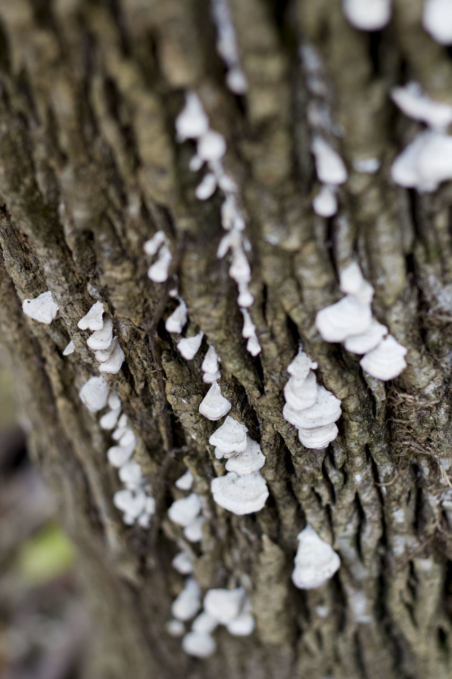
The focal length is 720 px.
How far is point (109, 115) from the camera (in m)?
0.17
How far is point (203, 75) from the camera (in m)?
0.16
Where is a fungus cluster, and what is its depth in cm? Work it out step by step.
Position in the image: (229, 208)
Edge pixels: (190, 92), (259, 350)
Apparent span = √((259 - 190)² + (350 - 92)²) = 267 px
Real span ≈ 6.4 cm
Distance = focal length × real span / apparent span = 720 × 6.4 / 267 = 17.3 cm
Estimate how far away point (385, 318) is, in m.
0.19
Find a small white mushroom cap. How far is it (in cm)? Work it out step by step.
Position in the image: (313, 560)
Edge pixels: (313, 528), (313, 589)
Apparent span = 589 - 528 = 61 px
Real span ≈ 2.0 cm
Distance = focal length × real span / apparent span = 720 × 2.0 / 61 = 23.6 cm
